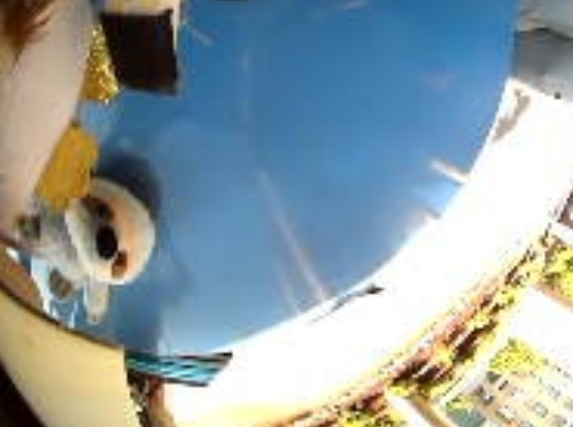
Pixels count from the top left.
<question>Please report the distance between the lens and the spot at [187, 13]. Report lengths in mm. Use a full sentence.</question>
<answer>The spot at [187, 13] sits 146 millimetres from the camera.</answer>
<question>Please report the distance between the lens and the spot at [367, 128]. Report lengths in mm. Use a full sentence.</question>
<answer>The spot at [367, 128] sits 251 millimetres from the camera.</answer>
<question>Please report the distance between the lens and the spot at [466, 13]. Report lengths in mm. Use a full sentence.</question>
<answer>The spot at [466, 13] sits 180 millimetres from the camera.</answer>
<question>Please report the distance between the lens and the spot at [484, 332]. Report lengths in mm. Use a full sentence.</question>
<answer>The spot at [484, 332] sits 4069 millimetres from the camera.</answer>
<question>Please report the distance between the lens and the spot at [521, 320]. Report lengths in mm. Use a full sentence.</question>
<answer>The spot at [521, 320] sits 4047 millimetres from the camera.</answer>
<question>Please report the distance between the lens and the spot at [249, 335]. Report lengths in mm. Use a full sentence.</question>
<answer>The spot at [249, 335] sits 401 millimetres from the camera.</answer>
